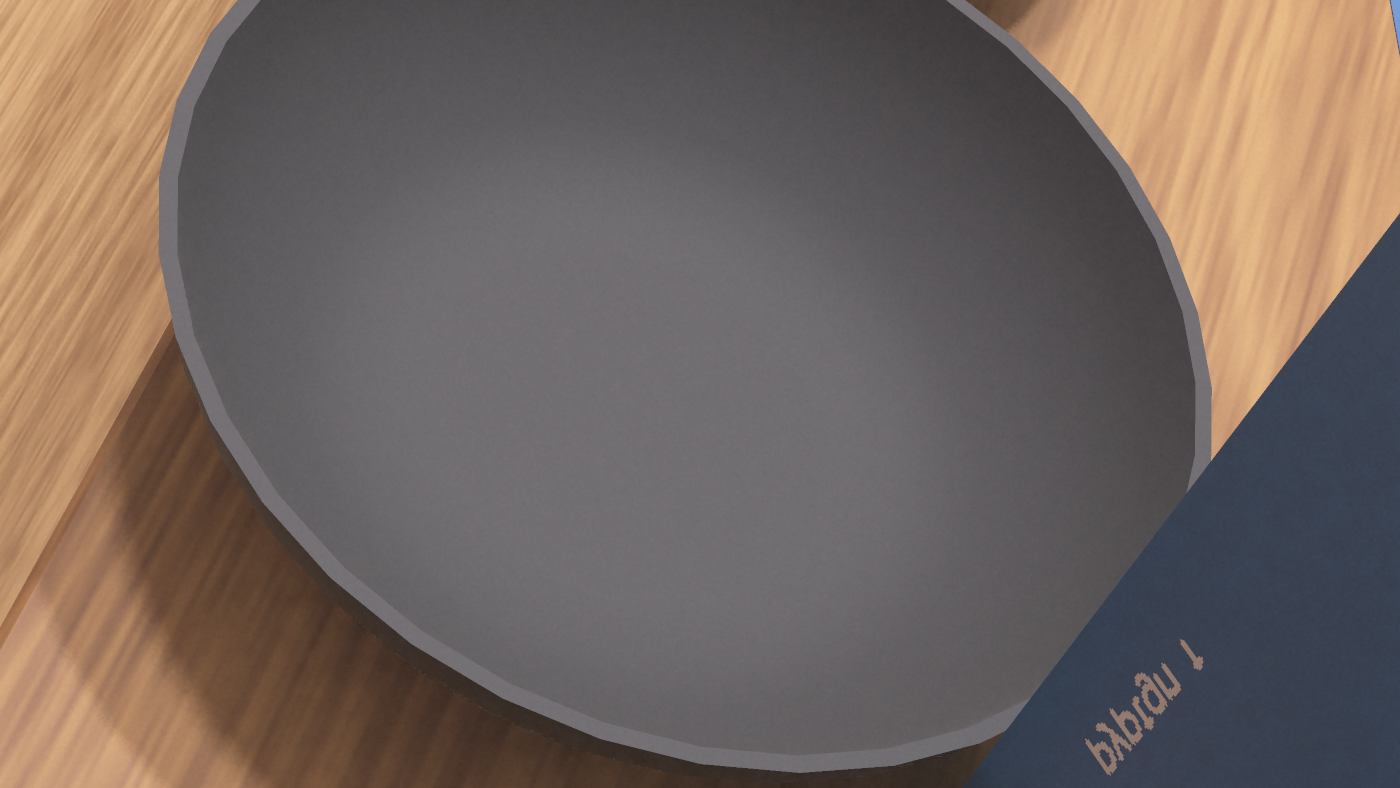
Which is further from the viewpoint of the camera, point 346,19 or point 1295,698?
point 346,19

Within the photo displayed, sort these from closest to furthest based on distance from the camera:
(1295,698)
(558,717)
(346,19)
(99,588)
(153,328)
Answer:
(1295,698), (558,717), (99,588), (346,19), (153,328)

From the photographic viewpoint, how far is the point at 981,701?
60.3 centimetres

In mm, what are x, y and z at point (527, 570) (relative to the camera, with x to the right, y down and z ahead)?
(-29, 29, 620)

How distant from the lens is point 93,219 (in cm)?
145.3

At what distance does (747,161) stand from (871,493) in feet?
0.226

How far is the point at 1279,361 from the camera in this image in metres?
0.707

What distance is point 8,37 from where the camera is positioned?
58.71 inches

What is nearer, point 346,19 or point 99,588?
point 99,588

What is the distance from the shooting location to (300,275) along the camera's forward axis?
2.068 feet

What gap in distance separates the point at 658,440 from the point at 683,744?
0.096 meters

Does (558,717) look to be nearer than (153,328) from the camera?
Yes

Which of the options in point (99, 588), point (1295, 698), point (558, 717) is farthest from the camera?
point (99, 588)

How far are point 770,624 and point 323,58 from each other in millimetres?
124

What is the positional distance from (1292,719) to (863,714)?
0.361ft

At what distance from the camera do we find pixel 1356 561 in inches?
19.39

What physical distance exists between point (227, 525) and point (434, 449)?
39 mm

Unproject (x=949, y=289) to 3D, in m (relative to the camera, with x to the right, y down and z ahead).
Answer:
(0.045, -0.019, 0.670)

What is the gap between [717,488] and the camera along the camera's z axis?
64.3cm

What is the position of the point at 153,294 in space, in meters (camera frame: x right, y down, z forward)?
(-0.212, -0.039, 1.442)

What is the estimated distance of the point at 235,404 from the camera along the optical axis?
0.596m

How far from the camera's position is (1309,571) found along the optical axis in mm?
501

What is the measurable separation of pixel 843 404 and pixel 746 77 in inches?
2.52
